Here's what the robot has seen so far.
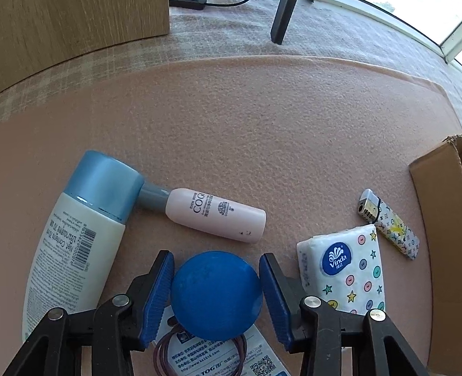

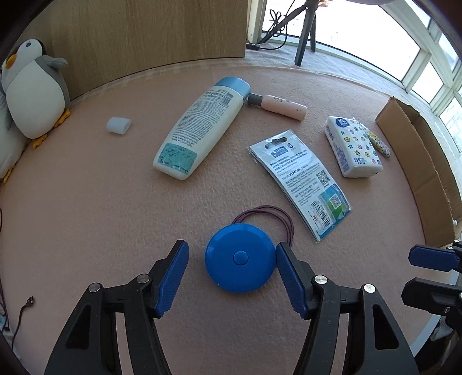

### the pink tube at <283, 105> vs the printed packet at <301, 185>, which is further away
pink tube

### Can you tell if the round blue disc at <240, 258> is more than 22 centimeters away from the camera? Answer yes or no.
No.

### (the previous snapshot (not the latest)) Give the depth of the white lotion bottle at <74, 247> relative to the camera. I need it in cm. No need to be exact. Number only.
9

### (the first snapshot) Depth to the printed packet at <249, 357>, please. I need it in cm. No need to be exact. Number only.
11

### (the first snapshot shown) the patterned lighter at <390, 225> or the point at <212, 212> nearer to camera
point at <212, 212>

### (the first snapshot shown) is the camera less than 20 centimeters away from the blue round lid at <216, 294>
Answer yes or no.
Yes.

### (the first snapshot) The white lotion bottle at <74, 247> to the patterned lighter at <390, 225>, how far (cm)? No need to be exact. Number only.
22

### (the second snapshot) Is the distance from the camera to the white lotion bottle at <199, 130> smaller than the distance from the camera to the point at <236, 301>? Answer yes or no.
No.

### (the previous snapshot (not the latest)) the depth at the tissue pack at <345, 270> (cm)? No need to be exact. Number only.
11

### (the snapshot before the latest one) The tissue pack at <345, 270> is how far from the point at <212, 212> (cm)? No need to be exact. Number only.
8

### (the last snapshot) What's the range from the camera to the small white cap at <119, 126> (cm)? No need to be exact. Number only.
17

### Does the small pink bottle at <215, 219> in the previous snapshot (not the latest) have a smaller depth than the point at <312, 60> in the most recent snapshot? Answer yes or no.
Yes.

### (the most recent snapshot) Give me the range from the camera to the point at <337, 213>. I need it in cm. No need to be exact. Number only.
15

